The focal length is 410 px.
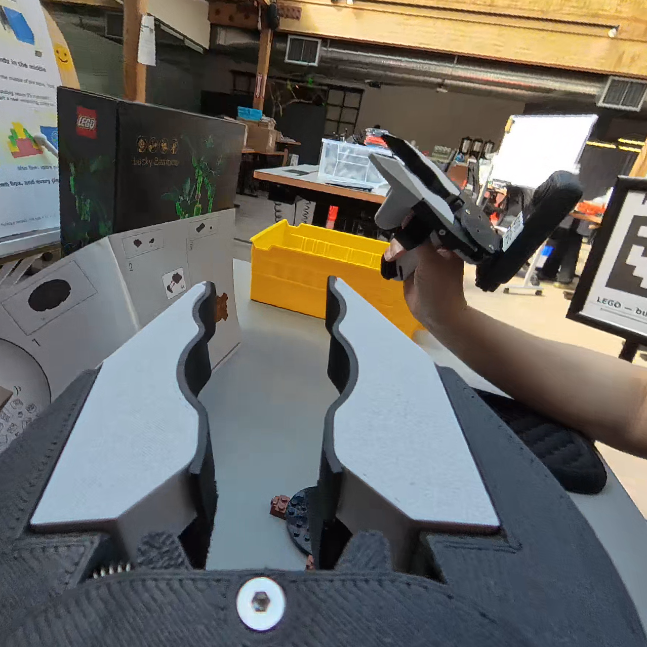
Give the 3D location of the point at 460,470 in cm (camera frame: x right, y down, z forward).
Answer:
(2.3, 2.5, 7.4)

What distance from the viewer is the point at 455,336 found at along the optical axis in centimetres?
48.3

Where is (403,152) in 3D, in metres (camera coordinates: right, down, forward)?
(0.078, -0.179, 0.436)

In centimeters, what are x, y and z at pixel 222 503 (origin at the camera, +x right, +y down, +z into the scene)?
(-7.9, 13.6, 30.3)

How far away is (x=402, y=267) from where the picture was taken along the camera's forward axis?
48.1 cm

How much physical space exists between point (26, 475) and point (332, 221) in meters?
1.99

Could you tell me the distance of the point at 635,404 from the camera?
0.48 metres

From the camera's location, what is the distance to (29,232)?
0.33 metres

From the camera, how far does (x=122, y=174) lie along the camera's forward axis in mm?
296

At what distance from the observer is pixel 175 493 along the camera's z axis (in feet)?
0.22

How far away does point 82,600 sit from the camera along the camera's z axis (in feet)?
0.16

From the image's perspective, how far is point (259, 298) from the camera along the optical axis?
2.172ft

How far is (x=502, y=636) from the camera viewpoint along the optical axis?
0.05 meters

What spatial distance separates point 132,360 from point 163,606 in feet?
0.18
